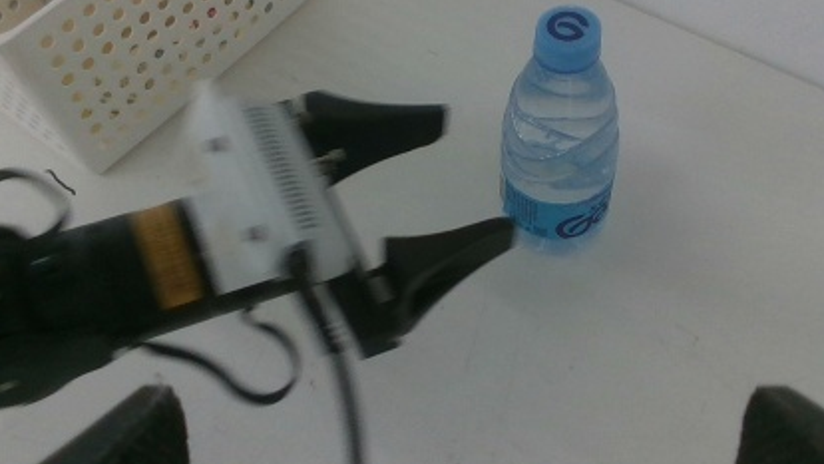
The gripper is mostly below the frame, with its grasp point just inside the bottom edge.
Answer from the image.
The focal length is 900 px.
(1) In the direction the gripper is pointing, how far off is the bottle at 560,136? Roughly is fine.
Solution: The along-axis distance from the fingertips to the bottle at 560,136 works out to 0.36 meters.
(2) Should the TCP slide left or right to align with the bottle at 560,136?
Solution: Relative to my fingers, the bottle at 560,136 is on my right.
